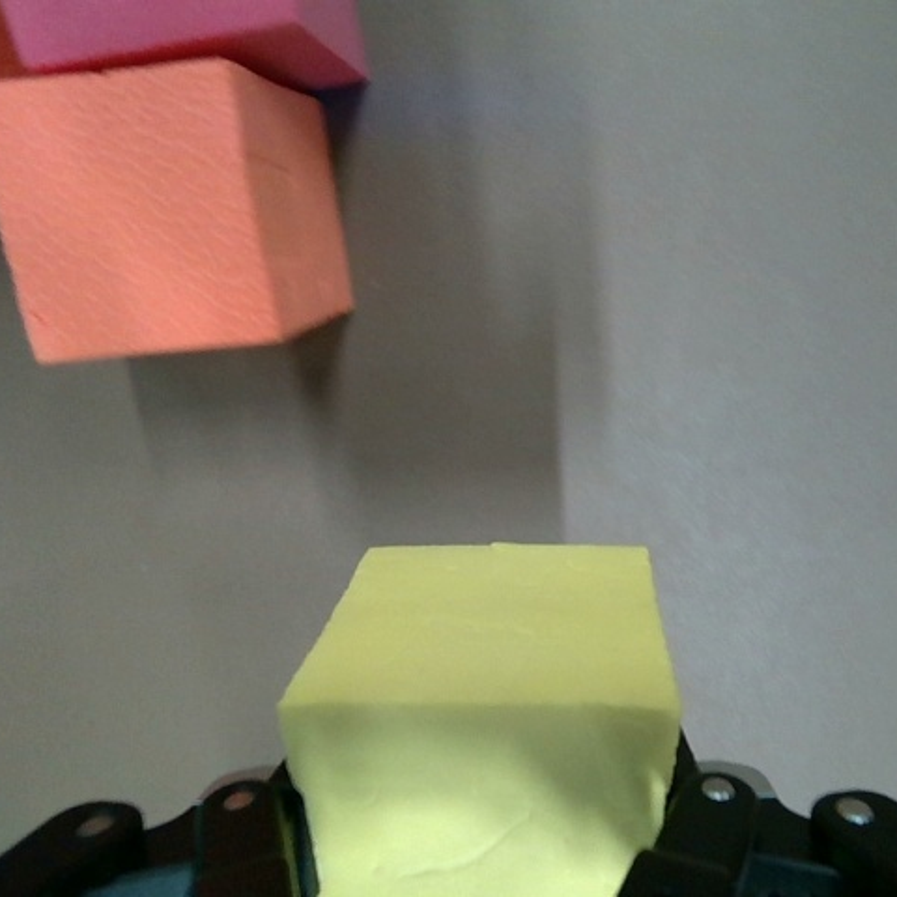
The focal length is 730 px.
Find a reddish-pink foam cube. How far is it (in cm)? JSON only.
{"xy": [296, 42], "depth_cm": 16.5}
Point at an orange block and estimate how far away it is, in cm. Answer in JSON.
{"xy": [163, 195], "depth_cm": 16.0}
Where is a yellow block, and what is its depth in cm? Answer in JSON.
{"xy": [479, 714], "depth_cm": 11.0}
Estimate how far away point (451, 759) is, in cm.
11.1
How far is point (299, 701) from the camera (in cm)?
11.1
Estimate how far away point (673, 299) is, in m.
0.225
